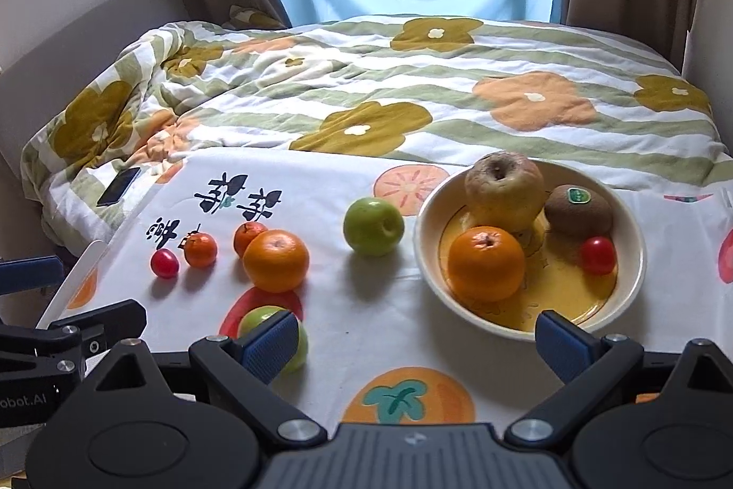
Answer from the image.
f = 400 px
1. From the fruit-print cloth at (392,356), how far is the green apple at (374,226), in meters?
0.109m
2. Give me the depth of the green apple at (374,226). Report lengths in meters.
0.335m
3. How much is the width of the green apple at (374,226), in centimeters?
5.2cm
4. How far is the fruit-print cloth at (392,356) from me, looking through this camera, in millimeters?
294mm
